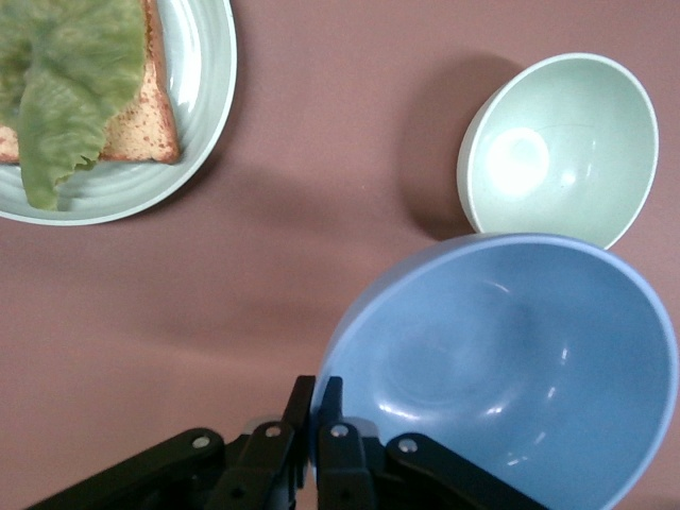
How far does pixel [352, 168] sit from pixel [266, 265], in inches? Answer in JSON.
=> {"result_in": 3.6}
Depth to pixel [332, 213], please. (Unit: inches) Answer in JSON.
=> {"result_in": 11.5}
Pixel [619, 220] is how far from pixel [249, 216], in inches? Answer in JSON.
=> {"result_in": 10.0}
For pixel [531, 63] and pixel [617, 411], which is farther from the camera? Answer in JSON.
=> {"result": "pixel [531, 63]"}
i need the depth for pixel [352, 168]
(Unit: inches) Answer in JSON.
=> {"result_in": 11.3}
